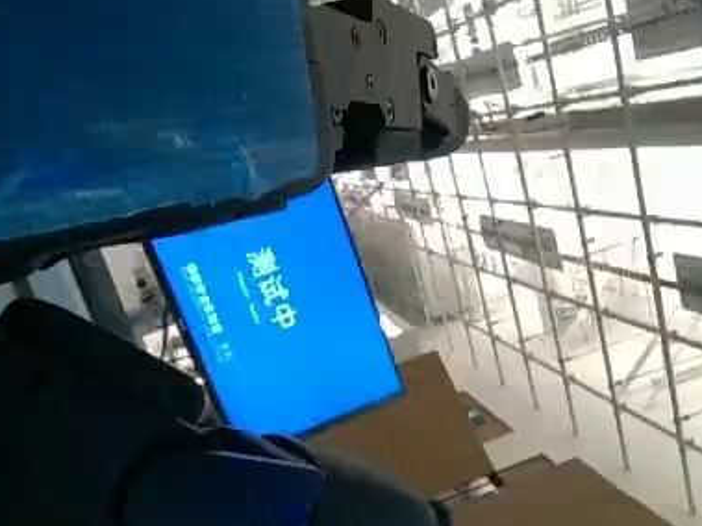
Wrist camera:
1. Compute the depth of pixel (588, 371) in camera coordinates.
4.74 metres
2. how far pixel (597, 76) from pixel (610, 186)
0.65 metres
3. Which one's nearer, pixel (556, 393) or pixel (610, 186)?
pixel (610, 186)
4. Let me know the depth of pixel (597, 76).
3.95 metres
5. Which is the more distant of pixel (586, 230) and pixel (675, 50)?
pixel (586, 230)
